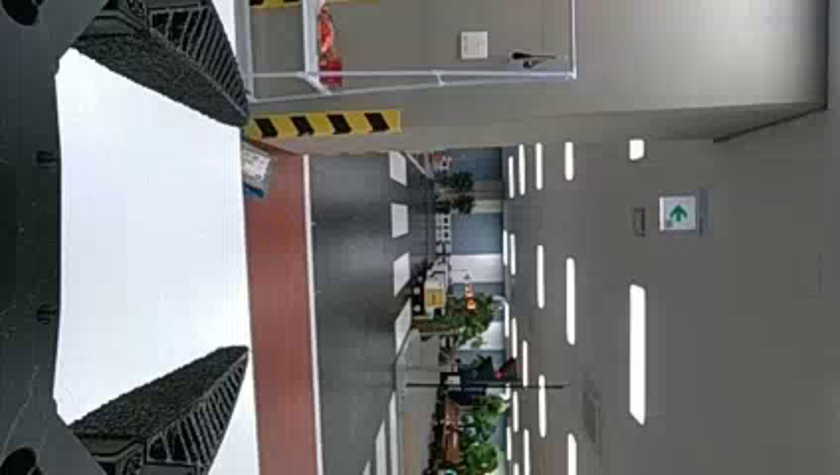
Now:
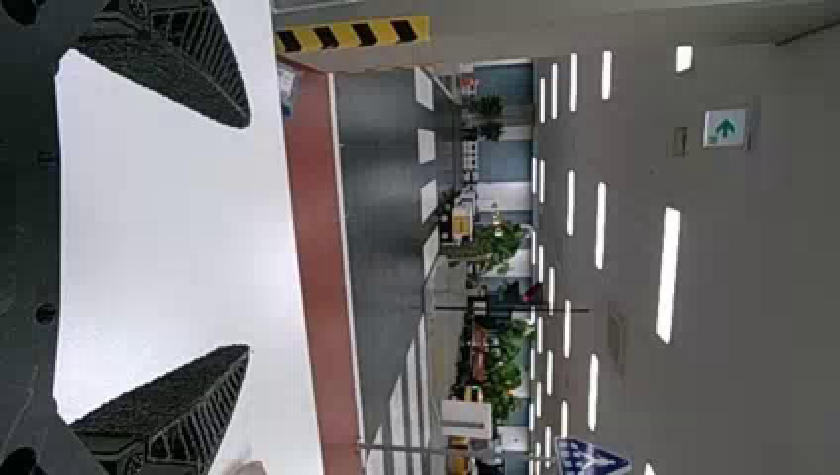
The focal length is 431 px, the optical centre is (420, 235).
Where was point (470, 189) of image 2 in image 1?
[443, 261]
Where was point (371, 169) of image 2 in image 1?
[343, 243]
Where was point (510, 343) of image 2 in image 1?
[485, 421]
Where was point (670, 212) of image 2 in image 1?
[635, 290]
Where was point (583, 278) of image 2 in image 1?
[556, 352]
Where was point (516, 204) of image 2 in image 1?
[488, 276]
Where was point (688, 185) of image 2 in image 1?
[650, 263]
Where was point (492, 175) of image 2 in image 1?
[464, 246]
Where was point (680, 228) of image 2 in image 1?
[646, 306]
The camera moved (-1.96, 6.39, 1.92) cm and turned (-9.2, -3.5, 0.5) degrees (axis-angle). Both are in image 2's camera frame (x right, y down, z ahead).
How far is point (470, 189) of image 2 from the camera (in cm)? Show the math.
In image 1: (443, 261)
Lens distortion: small
Corrected for the turn = (443, 261) rotated by (9.2, 3.5, -0.5) degrees = (470, 191)
Parallax in y = 191 - 189 = 2 px, too small to triangulate
Depth: about 1102.0 cm
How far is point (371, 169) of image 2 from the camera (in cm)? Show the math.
In image 1: (343, 243)
Lens distortion: small
Corrected for the turn = (343, 243) rotated by (9.2, 3.5, -0.5) degrees = (369, 174)
Parallax in y = 174 - 169 = 5 px, too small to triangulate
Depth: about 402.5 cm
